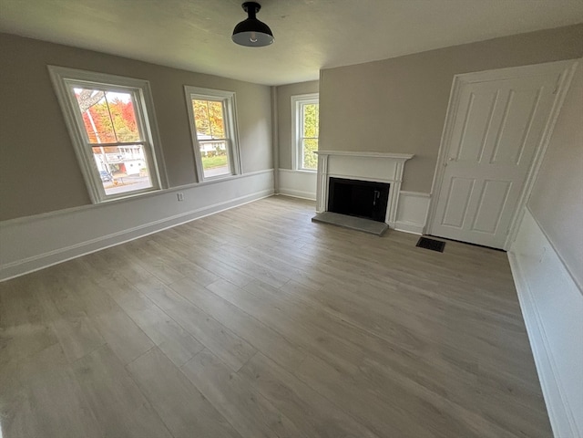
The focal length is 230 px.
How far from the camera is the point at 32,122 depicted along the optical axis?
2.44 m

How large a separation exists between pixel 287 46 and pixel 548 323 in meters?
3.39

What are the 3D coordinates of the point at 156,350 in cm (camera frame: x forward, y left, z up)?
(168, 98, -95)

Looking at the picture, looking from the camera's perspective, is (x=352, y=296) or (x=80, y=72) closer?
(x=352, y=296)

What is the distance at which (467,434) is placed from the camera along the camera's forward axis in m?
1.19

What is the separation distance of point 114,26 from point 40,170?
1738mm

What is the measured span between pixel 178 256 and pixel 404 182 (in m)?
3.29

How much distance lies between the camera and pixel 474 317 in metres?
1.96

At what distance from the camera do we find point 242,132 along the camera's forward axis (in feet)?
15.4

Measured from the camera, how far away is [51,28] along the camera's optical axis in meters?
2.13

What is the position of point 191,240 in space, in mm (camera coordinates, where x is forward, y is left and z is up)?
(3396, 1460, -313)

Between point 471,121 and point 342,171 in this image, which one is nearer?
point 471,121

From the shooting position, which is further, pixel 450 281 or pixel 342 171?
pixel 342 171

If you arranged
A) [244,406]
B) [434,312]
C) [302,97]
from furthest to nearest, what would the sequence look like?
1. [302,97]
2. [434,312]
3. [244,406]

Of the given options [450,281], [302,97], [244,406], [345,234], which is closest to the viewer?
[244,406]

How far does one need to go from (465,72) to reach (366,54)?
3.80ft

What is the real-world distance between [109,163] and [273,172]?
10.6ft

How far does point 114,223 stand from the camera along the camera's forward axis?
3223 millimetres

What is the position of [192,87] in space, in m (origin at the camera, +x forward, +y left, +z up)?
(3.72, 1.58, 2.11)

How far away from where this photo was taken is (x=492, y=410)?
130 cm

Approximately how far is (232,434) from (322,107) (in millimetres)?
3972

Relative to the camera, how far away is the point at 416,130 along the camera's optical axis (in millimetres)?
3109

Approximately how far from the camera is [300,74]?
3982 millimetres
